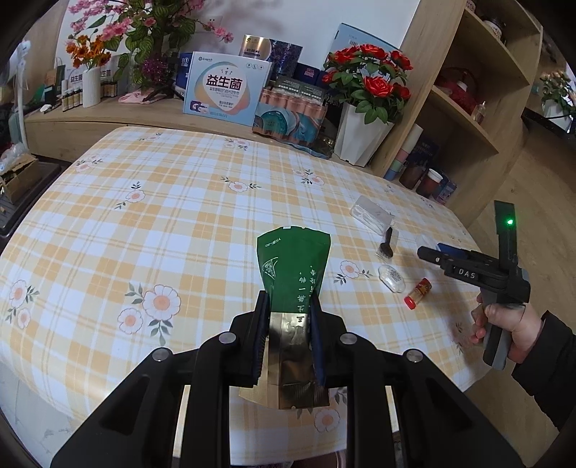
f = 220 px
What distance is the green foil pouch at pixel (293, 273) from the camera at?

Estimated at 12.0 cm.

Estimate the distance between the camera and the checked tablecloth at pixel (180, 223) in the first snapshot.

That's 26.3 cm.

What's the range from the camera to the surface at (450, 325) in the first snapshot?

Around 28.1 cm.

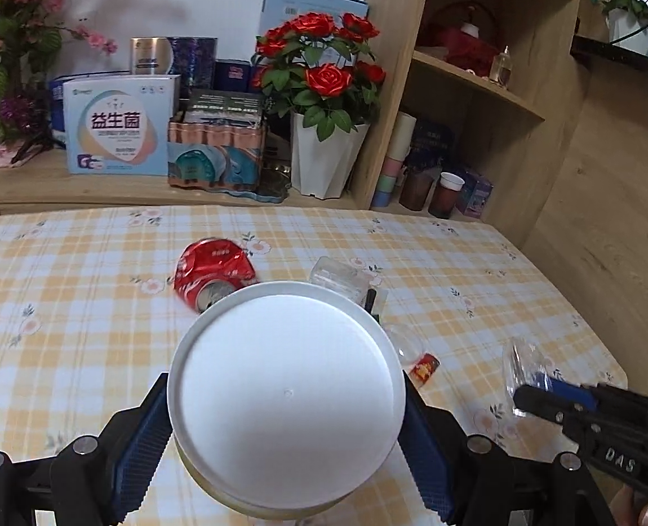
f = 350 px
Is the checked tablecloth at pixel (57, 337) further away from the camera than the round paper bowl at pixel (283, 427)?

yes

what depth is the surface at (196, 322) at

The camera is 10.1 cm from the surface at (196, 322).

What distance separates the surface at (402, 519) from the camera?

Estimated at 24.2 cm.

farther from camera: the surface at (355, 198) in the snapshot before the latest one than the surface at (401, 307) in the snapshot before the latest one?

yes

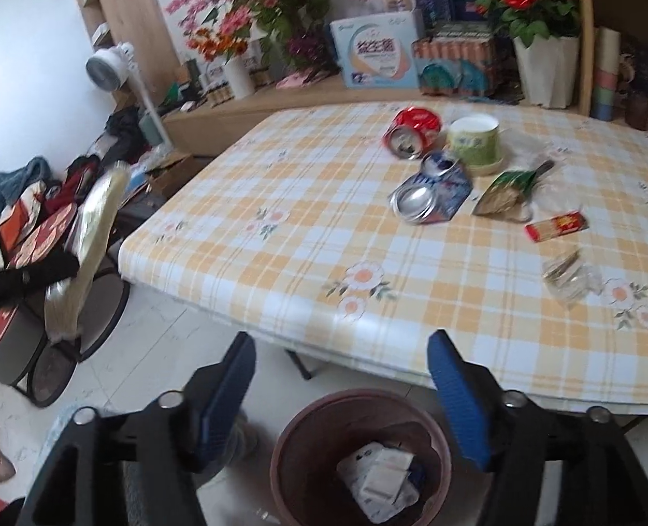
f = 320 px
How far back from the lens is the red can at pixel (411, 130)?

41.4 cm.

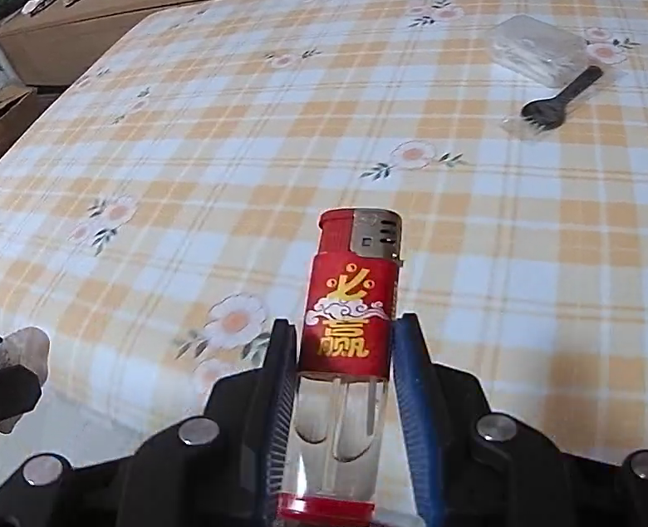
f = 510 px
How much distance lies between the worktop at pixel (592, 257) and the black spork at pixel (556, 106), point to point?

They're about 14.0 cm apart.

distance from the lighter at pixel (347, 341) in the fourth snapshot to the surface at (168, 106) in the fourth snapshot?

Approximately 44.5 cm.

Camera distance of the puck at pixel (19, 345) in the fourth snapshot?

It's about 18.4 cm away.

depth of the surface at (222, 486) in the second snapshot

It's roughly 7.3 cm from the lens.

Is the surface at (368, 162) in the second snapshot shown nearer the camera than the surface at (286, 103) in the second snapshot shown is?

no

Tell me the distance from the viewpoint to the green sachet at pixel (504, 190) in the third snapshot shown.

I'd say 31.3 cm.

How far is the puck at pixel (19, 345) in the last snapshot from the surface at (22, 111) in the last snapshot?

Roughly 110.3 cm in a straight line.

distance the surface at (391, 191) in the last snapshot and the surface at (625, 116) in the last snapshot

Straight line: 18.6 cm.

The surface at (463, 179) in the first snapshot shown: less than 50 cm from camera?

no

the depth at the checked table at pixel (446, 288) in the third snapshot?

The checked table at pixel (446, 288) in the third snapshot sits about 28.1 cm away.

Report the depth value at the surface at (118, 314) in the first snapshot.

Its depth is about 15.9 cm.

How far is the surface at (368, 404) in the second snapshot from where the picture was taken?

Somewhere near 9.8 cm.

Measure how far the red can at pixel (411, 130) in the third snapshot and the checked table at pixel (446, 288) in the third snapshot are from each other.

Best guess: 25.1 cm.

